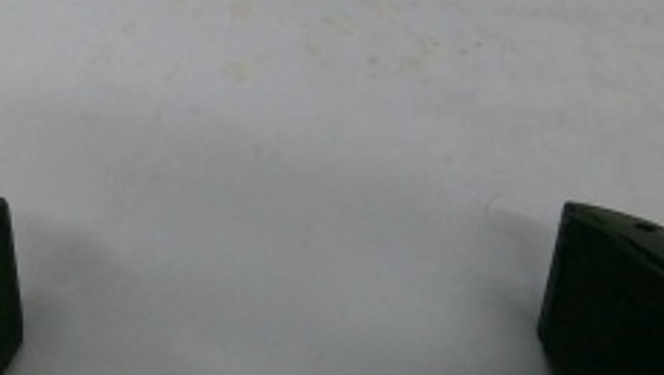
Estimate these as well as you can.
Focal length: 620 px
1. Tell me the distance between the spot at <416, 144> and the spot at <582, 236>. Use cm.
4.0
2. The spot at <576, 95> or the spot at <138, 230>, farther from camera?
spot at <576, 95>
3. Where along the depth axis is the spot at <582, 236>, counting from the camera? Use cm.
8.6
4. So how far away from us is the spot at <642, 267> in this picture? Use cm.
7.7
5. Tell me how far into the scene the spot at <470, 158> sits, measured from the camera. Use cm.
12.0
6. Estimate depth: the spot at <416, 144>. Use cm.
12.0
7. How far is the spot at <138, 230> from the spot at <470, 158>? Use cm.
6.2
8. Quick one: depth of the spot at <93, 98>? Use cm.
11.4
